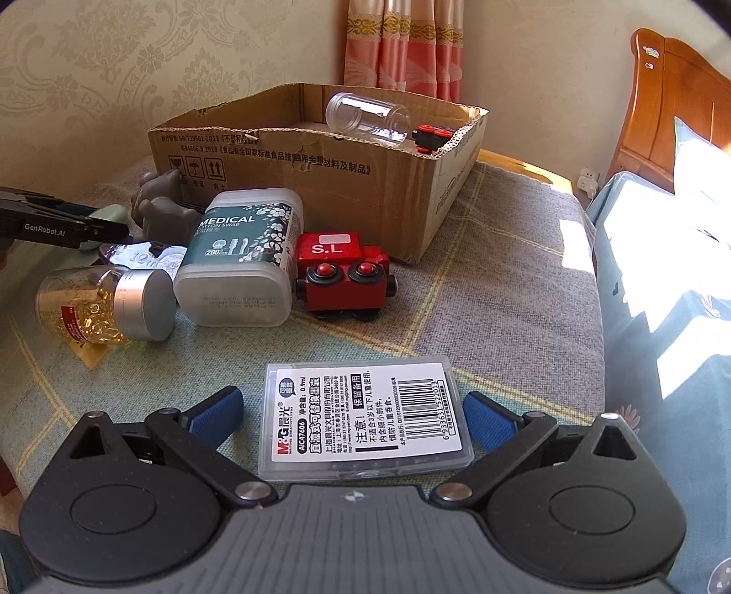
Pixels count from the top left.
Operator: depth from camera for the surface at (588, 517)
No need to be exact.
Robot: 4 centimetres
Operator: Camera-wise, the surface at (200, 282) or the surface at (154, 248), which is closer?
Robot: The surface at (200, 282)
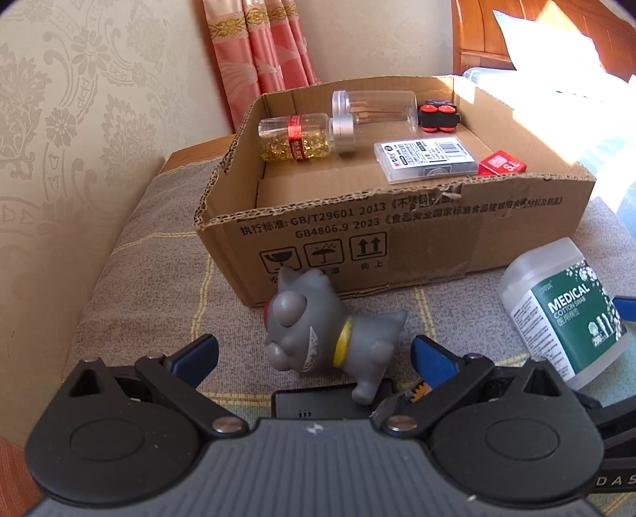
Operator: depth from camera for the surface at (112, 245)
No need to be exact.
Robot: 29 centimetres
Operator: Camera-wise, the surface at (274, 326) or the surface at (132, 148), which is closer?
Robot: The surface at (274, 326)
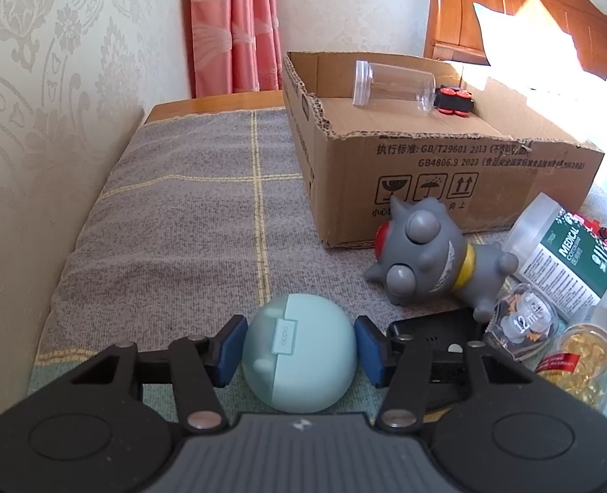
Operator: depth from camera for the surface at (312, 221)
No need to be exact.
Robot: 22 centimetres
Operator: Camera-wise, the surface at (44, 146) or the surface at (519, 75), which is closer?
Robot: The surface at (44, 146)
